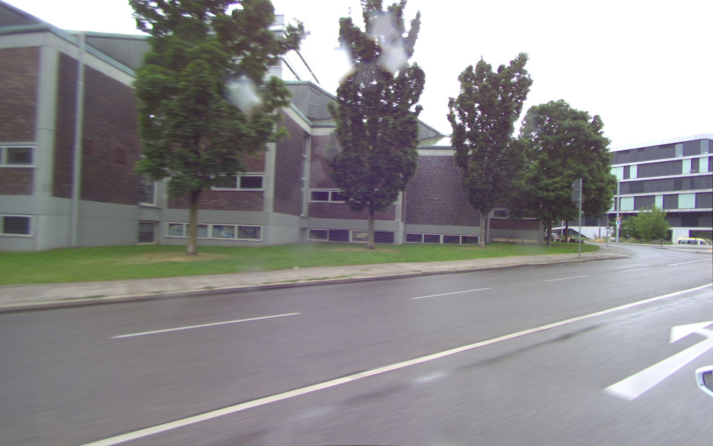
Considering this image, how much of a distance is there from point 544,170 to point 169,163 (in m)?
28.5

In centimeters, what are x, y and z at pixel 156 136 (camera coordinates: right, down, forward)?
(-795, -338, 1434)

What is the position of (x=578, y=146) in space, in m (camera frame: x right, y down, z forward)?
(17.56, -6.06, 29.37)

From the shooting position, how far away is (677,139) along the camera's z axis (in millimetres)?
78827

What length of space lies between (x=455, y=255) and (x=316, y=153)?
14.2 metres

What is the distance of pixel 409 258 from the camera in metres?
16.5

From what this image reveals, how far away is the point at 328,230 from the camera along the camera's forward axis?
1100 inches

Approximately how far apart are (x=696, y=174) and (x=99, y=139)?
10134 centimetres

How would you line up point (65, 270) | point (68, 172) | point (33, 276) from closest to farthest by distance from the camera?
point (33, 276) → point (65, 270) → point (68, 172)

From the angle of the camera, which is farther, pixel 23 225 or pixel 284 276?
pixel 23 225

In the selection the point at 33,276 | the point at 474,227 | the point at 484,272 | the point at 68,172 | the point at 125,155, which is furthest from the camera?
the point at 474,227

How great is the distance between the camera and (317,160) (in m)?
28.2

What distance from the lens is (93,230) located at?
17929 mm

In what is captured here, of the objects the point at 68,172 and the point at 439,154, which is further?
the point at 439,154

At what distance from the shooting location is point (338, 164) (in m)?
21.2

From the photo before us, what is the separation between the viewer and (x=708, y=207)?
74.1m

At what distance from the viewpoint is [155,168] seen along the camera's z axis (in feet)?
46.5

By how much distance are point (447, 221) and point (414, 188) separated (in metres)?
4.16

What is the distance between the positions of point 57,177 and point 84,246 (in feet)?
10.3

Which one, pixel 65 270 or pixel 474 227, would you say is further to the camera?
pixel 474 227

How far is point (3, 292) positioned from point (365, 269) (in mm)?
9533

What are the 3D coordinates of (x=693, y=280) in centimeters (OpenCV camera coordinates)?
(1027, 162, 1122)

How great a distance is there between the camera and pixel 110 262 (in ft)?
40.6
